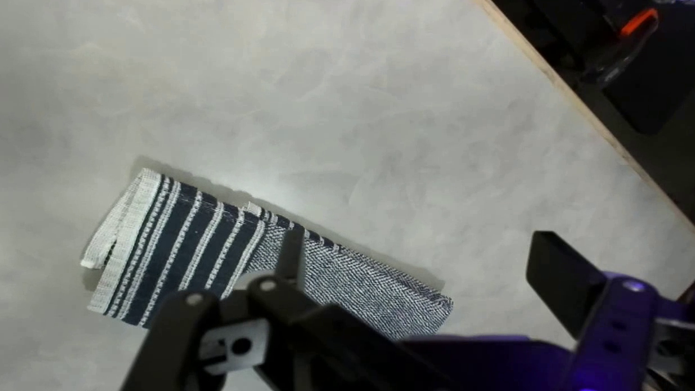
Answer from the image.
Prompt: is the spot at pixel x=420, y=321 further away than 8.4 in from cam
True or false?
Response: true

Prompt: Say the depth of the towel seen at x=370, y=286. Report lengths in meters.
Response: Approximately 0.435 m.

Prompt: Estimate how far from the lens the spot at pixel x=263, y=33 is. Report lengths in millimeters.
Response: Approximately 320 mm.

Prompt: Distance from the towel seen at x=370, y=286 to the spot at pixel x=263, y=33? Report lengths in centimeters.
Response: Looks like 26.4 cm.

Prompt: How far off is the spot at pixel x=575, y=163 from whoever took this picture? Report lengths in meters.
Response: 0.506 m from the camera.

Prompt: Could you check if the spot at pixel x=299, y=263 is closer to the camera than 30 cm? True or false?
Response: true

